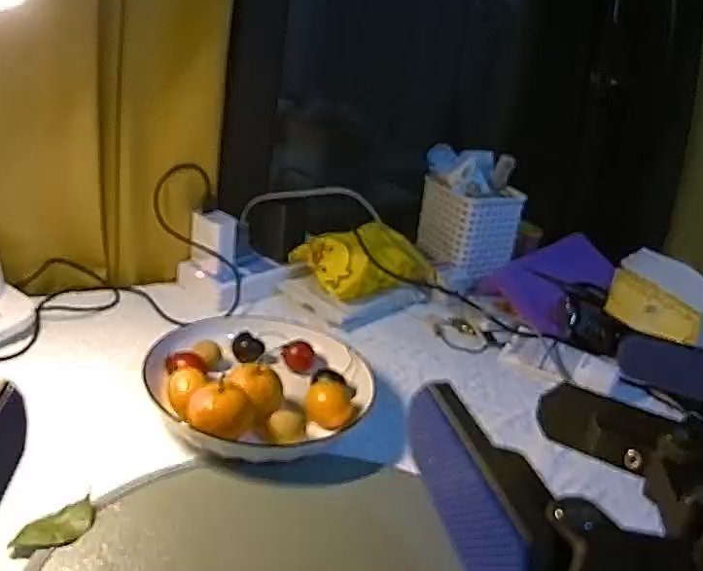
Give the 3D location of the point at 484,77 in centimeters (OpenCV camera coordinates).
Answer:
(24.2, -34.8, 97.0)

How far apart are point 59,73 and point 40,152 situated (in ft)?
0.25

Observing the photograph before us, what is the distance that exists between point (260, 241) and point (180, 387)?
10.63 inches

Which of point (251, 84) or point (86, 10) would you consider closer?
point (86, 10)

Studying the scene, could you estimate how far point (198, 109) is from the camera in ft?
1.71

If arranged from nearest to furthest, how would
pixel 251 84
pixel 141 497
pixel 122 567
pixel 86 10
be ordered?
pixel 122 567 < pixel 141 497 < pixel 86 10 < pixel 251 84

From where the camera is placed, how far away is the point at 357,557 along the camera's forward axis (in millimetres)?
330

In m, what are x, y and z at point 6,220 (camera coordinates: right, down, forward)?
(-0.315, -0.058, 0.480)

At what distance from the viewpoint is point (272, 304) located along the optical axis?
0.61 metres

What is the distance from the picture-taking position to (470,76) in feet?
3.07

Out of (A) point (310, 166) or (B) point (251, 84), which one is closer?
(B) point (251, 84)

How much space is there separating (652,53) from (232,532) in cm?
113.8

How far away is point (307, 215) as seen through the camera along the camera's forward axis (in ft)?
2.07

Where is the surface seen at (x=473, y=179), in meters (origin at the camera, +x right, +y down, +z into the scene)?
(0.145, -0.120, 0.683)

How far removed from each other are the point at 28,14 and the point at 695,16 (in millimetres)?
1123

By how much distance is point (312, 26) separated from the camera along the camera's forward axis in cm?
66.7

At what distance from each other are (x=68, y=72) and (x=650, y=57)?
107.1 cm

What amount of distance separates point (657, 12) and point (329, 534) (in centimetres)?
113.5

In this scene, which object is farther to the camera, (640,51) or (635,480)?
(640,51)

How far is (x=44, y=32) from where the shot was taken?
1.319 feet

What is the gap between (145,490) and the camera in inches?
13.47

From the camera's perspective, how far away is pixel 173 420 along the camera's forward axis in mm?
371

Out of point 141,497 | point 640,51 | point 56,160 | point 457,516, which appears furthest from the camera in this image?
point 640,51
